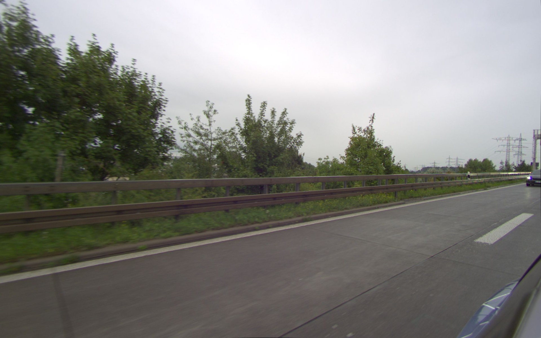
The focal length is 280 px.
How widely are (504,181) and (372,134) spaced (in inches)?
589

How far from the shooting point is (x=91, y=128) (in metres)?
9.68

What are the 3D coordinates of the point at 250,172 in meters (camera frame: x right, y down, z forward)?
(-0.81, 0.32, 13.63)

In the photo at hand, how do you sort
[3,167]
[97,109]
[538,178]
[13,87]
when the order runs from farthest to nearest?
[538,178], [97,109], [13,87], [3,167]

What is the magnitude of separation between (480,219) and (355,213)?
3503 millimetres

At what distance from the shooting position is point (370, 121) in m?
22.9

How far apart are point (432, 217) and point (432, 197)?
21.5 feet

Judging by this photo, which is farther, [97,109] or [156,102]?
[156,102]

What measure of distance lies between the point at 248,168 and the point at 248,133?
3.01m

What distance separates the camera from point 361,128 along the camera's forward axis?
23749 mm

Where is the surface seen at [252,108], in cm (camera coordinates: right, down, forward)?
(-76, -293, 1474)

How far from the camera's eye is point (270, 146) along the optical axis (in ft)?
47.3

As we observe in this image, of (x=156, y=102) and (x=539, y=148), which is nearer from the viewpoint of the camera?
(x=156, y=102)

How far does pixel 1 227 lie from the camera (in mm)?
4220

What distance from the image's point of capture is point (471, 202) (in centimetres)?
1193

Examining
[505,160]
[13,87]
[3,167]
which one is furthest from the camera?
[505,160]

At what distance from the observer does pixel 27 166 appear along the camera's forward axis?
6.75 metres

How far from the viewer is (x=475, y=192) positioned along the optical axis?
55.6ft

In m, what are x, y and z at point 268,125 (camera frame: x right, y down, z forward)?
(0.07, -1.92, 13.76)

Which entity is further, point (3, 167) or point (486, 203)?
point (486, 203)

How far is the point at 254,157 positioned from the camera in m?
13.3

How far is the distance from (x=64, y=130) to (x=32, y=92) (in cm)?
123

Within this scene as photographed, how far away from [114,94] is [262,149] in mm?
7100
